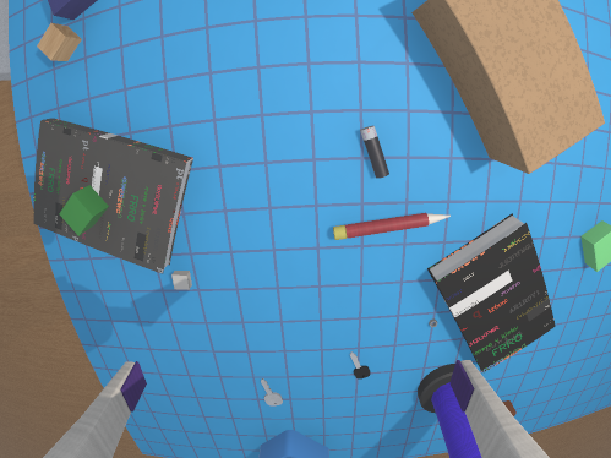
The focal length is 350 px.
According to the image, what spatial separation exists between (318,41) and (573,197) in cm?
35.2

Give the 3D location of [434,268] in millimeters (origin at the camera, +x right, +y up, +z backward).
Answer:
(146, -44, -374)

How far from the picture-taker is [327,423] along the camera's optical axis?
47.7 centimetres

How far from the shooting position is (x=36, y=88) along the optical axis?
0.987 feet

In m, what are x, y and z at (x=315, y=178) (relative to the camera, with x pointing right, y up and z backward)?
(0.010, 0.051, -0.345)

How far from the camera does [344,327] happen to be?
40.9 cm

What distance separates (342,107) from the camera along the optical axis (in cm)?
31.9

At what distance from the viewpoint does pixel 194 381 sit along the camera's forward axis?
44.8 centimetres

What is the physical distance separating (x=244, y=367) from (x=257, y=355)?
0.102ft

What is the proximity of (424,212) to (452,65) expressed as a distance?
155mm

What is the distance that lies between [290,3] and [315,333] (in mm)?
368

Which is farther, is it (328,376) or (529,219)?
(328,376)

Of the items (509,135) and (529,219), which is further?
(529,219)

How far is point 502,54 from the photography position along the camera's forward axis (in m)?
0.224

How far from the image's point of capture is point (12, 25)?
268 millimetres

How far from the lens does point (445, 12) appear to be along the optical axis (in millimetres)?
227
